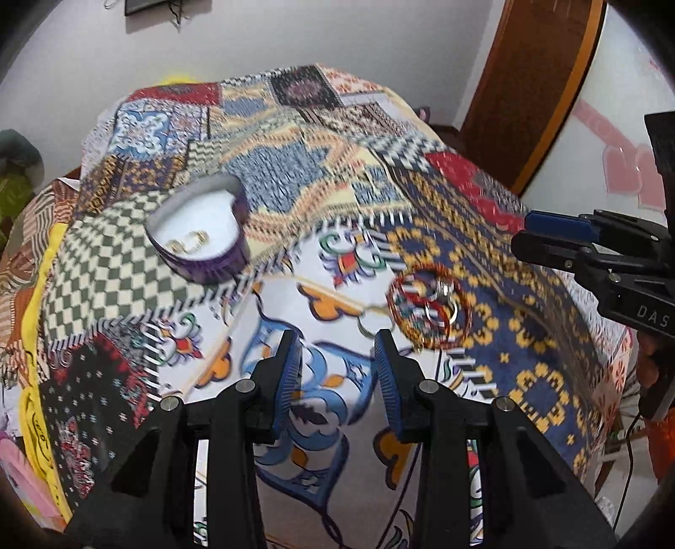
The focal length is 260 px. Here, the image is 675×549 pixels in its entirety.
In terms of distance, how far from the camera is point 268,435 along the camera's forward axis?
0.065m

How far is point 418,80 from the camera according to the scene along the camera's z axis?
1.377 m

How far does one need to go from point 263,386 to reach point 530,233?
0.525 ft

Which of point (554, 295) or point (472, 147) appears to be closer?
point (554, 295)

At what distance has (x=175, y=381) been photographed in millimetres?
141

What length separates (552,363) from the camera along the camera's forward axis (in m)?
0.111

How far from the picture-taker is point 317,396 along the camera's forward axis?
0.120m

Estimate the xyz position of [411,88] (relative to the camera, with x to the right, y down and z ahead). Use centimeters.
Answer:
(51.0, -128.1, 142.7)

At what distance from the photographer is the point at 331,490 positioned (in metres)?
0.087

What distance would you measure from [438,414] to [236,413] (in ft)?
0.193

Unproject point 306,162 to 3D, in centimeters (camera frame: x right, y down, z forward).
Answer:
(-3.7, -12.4, 27.4)

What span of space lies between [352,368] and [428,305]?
0.210ft

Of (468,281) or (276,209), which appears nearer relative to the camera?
(468,281)

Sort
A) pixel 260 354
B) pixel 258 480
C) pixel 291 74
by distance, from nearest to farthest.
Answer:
pixel 258 480 → pixel 260 354 → pixel 291 74

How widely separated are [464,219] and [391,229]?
0.095m

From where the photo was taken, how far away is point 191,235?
0.194 metres

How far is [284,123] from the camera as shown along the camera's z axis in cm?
33.6

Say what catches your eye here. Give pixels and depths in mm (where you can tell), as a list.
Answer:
- red bangles (428, 305)
- purple heart-shaped box (198, 236): 193 mm
